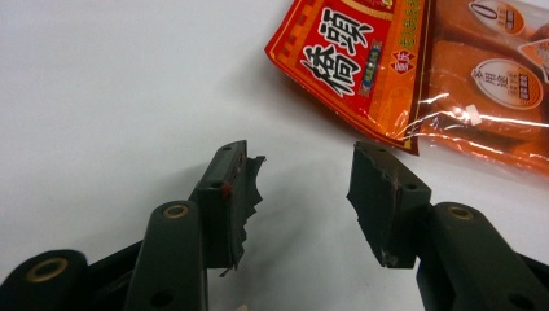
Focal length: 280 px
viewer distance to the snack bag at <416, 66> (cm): 16.2
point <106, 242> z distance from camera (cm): 10.9
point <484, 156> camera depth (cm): 14.8
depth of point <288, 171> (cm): 13.4
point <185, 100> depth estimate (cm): 14.5
